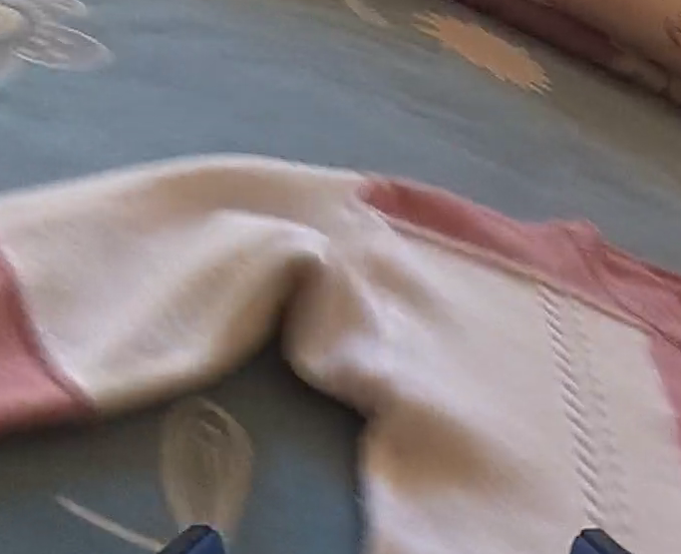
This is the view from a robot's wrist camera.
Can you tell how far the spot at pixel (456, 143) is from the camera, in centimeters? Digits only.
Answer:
49.8
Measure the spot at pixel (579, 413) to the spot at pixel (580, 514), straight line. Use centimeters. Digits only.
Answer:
6.1
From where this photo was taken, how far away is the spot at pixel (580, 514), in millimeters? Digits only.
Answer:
267
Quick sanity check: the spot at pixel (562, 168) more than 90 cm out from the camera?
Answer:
no
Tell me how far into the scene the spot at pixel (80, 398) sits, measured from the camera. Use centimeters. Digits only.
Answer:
21.8
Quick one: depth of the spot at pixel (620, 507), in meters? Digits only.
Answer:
0.278
